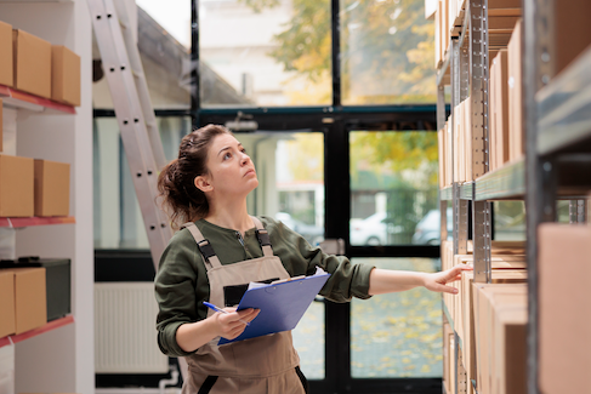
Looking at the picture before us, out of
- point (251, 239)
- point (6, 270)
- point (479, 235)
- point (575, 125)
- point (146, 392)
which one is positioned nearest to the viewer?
point (575, 125)

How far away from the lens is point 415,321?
4.53 meters

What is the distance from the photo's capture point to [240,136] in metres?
4.66

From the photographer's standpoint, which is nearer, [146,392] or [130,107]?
[130,107]

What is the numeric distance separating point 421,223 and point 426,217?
0.06 meters

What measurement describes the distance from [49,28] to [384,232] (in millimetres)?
2635

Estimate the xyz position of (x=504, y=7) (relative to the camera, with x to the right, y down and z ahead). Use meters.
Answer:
(0.75, -0.68, 2.14)

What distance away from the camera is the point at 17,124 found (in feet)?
11.6

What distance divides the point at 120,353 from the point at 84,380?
95 centimetres

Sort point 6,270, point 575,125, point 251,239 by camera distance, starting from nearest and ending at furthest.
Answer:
point 575,125 → point 251,239 → point 6,270

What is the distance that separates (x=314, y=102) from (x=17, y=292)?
262 centimetres

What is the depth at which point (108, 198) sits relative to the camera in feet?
15.4

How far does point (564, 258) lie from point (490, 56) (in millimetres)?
1861

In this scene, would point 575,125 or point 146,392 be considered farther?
point 146,392

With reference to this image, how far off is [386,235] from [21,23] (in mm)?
2802

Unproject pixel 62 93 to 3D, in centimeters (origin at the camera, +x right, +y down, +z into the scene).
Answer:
(-115, -51, 303)

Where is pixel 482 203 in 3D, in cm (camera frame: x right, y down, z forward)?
(51, 2, 164)

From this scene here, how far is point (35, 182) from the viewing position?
290 centimetres

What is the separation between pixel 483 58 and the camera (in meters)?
1.61

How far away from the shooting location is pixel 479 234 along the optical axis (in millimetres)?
1623

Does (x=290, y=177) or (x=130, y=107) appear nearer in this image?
(x=130, y=107)

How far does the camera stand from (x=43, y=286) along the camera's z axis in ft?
9.49

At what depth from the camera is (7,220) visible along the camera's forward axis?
269 cm
